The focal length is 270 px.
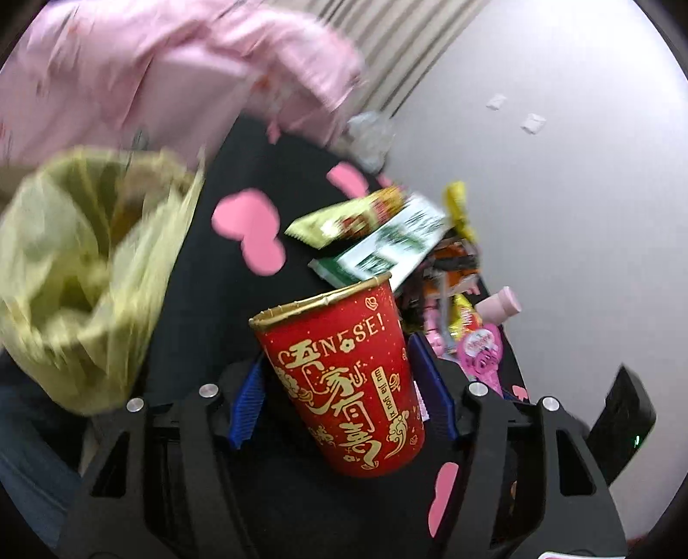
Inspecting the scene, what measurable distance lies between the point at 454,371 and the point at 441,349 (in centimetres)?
15.3

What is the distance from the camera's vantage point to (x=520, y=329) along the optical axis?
28.23 inches

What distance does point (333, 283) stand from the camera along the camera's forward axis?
217mm

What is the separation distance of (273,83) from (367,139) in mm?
1475

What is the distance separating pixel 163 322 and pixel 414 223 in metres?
0.232

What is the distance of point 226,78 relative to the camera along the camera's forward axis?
1.033 feet

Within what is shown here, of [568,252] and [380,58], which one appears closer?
[568,252]

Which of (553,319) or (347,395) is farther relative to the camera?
(553,319)

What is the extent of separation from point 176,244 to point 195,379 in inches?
3.87

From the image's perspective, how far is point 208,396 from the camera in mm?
69

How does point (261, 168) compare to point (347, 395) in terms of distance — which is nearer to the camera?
point (347, 395)

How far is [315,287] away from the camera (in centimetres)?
21.8

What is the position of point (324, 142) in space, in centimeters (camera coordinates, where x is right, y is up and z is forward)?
(-3.6, 26.2, 46.0)

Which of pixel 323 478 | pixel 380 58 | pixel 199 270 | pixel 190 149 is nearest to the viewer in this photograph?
pixel 323 478

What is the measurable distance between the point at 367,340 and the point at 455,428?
0.041m

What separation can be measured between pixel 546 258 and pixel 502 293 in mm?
514

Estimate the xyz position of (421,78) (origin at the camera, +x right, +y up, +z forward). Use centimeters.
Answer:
(64.1, 164.5, 165.1)

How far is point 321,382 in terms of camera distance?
0.278ft

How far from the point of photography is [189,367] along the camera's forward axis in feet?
0.406

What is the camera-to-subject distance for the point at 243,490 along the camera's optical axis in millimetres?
99

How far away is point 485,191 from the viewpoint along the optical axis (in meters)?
0.976

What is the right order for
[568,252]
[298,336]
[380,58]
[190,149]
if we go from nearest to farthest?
[298,336]
[190,149]
[568,252]
[380,58]

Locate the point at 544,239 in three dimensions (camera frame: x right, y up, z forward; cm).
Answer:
(66.7, 12.8, 69.2)
